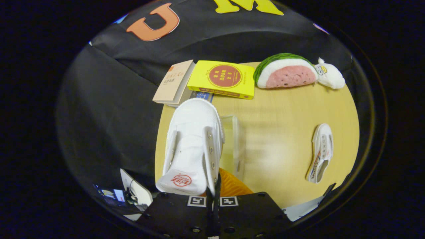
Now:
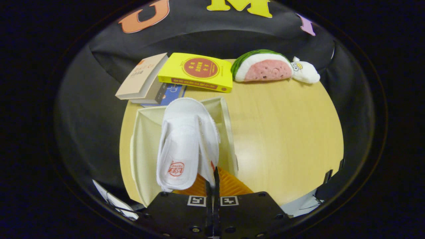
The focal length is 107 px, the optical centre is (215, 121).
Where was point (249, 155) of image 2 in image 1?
[260, 158]
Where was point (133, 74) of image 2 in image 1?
[166, 81]
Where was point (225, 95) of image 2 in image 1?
[247, 102]
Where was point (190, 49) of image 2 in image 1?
[215, 53]
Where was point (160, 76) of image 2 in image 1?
[189, 86]
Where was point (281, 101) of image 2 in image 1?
[301, 109]
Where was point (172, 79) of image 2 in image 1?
[199, 88]
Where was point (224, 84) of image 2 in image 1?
[246, 92]
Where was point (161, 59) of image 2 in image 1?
[189, 66]
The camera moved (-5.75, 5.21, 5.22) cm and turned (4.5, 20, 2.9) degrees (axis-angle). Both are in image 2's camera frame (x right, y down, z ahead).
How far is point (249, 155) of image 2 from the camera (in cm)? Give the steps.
In image 1: (260, 158)
Lens distortion: too large to triangulate
Depth by eye ≈ 29.1 cm
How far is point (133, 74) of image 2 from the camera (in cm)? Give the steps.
In image 1: (166, 81)
Lens distortion: too large to triangulate
Depth by eye ≈ 32.2 cm
